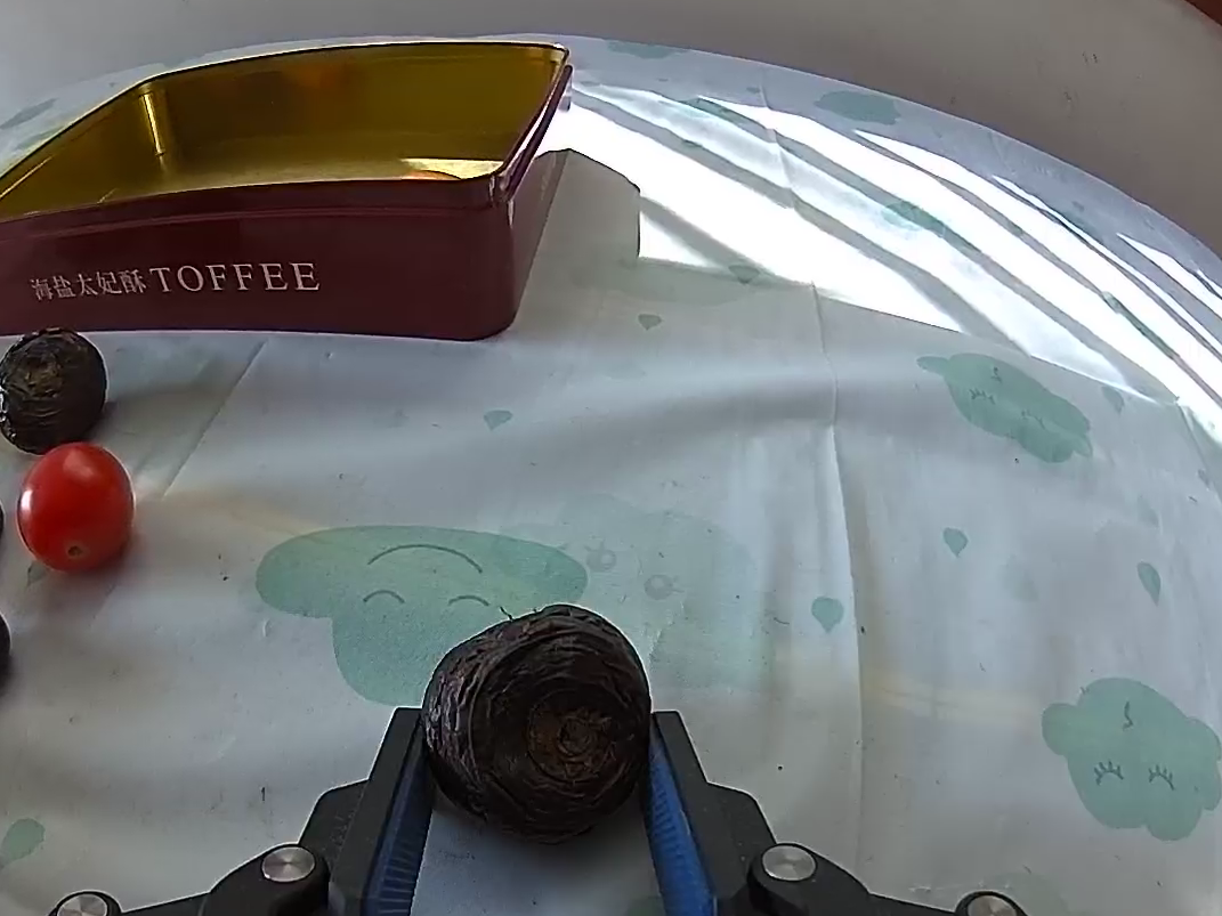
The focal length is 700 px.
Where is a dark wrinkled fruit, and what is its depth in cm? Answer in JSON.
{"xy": [536, 737], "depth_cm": 10.5}
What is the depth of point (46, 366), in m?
0.163
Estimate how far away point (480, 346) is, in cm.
19.9
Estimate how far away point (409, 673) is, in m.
0.137
